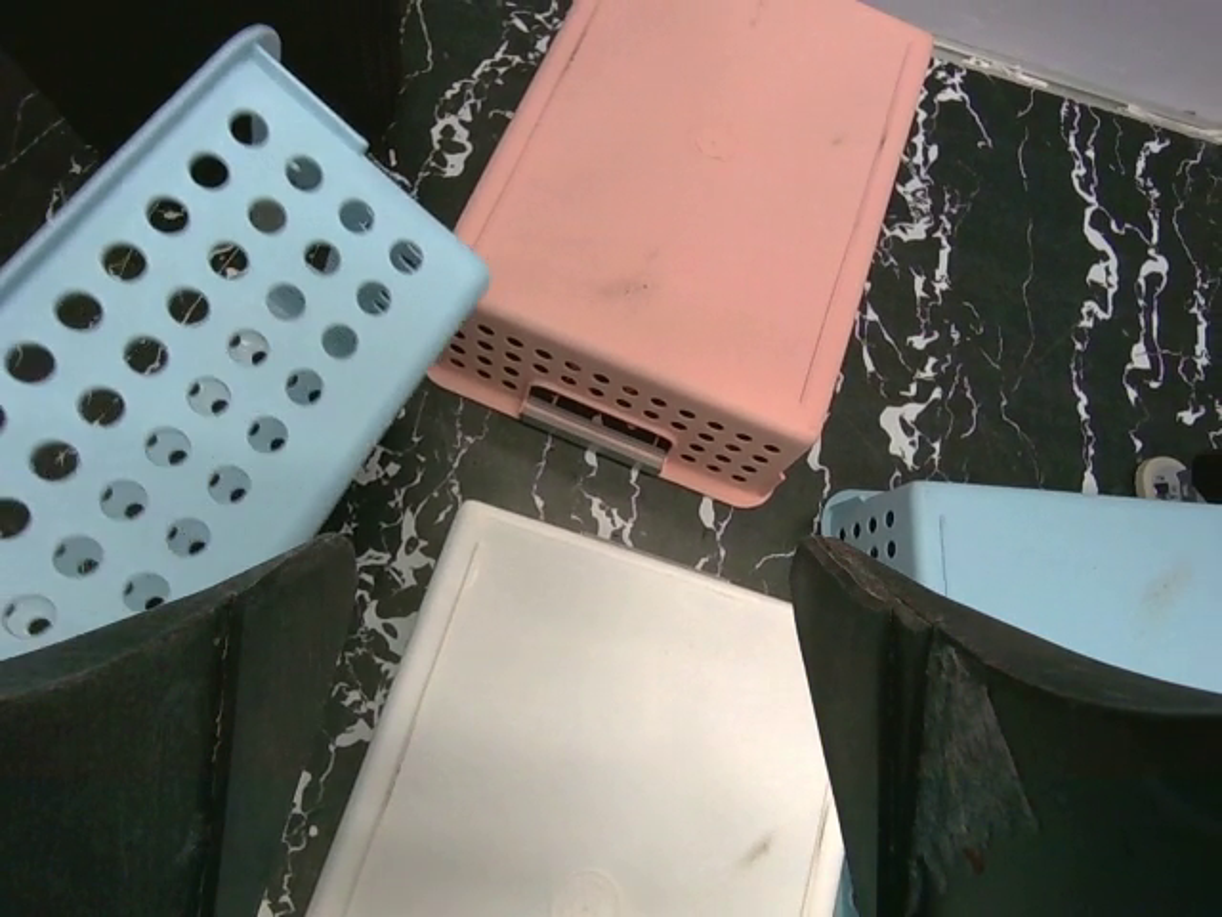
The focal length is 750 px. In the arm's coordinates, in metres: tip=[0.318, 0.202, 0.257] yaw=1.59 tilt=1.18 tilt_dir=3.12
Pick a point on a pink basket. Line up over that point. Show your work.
Pink basket: pixel (673, 218)
Spot straight below the gripper: (537, 624)
Gap right in the picture: about 0.060 m
Gap up in the picture: about 0.191 m
Picture right, in the arm's axes = (cos(yaw), sin(yaw)) = (cos(1.59), sin(1.59)) = (-0.019, 1.000)
Picture up, in the arm's axes = (-sin(yaw), cos(yaw)) = (-1.000, -0.019)
Move = gap right * picture right + gap up * picture up = 0.060 * (-0.019, 1.000) + 0.191 * (-1.000, -0.019) = (-0.192, 0.056) m
New position = tip + move = (0.318, 0.202) + (-0.192, 0.056) = (0.126, 0.258) m
Length of the move = sqrt((-0.192)^2 + 0.056^2) = 0.200 m
Lined up before moving (within 0.02 m)? 0.200 >= 0.02, so no
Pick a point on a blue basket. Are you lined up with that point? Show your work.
Blue basket: pixel (235, 306)
Spot straight below the gripper: (537, 624)
Gap right in the picture: about -0.082 m
Gap up in the picture: about 0.065 m
Picture right, in the arm's axes = (cos(yaw), sin(yaw)) = (cos(1.59), sin(1.59)) = (-0.019, 1.000)
Picture up, in the arm's axes = (-sin(yaw), cos(yaw)) = (-1.000, -0.019)
Move = gap right * picture right + gap up * picture up = -0.082 * (-0.019, 1.000) + 0.065 * (-1.000, -0.019) = (-0.063, -0.083) m
New position = tip + move = (0.318, 0.202) + (-0.063, -0.083) = (0.255, 0.119) m
Length of the move = sqrt((-0.063)^2 + (-0.083)^2) = 0.104 m
Lined up (within 0.02 m)? 0.104 >= 0.02, so no
